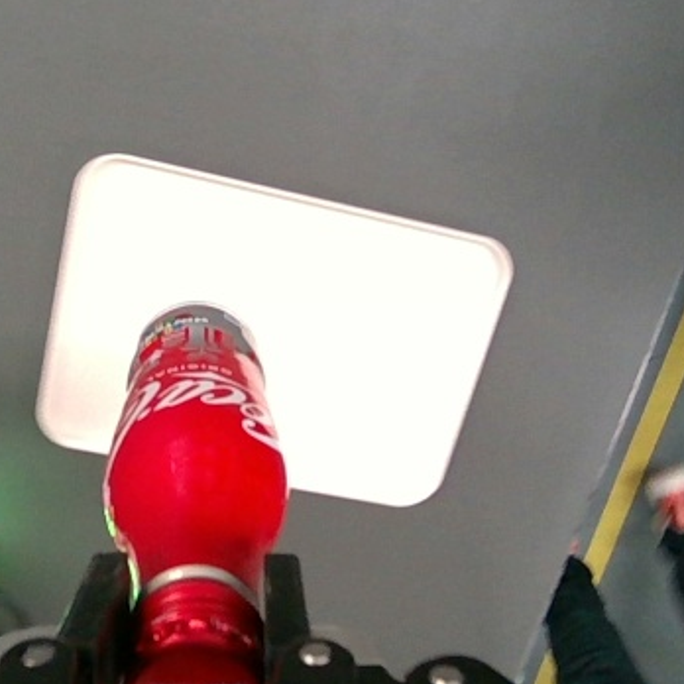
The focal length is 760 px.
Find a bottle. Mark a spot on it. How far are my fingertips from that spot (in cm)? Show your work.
Where the fingertips would meet: at (185, 595), depth: about 15.5 cm
Bottle: at (195, 470), depth: about 17.4 cm
Forward = object depth - fingertip depth = 17.4 - 15.5 = 1.9 cm
Right of the fingertips: about 0.1 cm
Down from the fingertips: about -2.2 cm
Total distance = sqrt(forward^2 + right^2 + down^2) = sqrt(1.9^2 + 0.1^2 + (-2.2)^2) = 2.9 cm
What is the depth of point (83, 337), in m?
0.66
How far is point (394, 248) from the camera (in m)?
0.66
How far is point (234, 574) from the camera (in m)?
0.16
